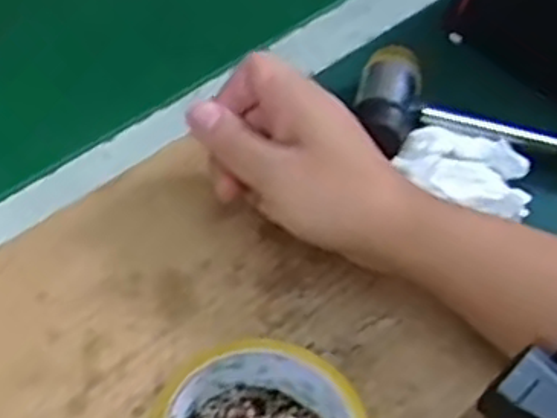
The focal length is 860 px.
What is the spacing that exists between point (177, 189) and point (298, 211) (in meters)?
0.090

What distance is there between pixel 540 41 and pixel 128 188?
27.7 cm

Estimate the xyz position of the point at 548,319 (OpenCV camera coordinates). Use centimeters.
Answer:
(12.4, 5.2, 40.1)

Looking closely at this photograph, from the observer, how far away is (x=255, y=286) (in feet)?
1.469

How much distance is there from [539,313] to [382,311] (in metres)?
0.079

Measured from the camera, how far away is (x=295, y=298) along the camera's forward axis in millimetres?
445

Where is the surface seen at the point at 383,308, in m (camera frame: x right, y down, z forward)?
(0.054, 0.052, 0.445)

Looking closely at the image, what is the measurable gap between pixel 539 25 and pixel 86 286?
12.67 inches

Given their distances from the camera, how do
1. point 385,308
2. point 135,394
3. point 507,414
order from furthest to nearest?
point 385,308
point 135,394
point 507,414

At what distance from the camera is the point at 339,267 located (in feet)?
1.492

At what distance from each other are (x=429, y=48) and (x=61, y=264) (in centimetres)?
28.5

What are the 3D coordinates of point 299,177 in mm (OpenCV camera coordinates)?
(10, -15, 416)

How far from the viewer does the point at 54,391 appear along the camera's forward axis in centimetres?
40.2

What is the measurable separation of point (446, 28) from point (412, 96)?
0.088 meters

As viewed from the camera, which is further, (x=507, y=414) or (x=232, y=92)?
(x=232, y=92)

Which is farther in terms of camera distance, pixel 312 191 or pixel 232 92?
pixel 232 92

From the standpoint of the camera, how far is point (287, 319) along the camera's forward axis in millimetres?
438

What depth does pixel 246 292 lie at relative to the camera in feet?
1.462

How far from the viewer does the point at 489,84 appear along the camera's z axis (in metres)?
0.579

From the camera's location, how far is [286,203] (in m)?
0.422

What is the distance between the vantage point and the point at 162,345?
16.68 inches

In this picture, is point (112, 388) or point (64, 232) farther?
point (64, 232)

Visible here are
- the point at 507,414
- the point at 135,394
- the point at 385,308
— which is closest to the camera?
the point at 507,414
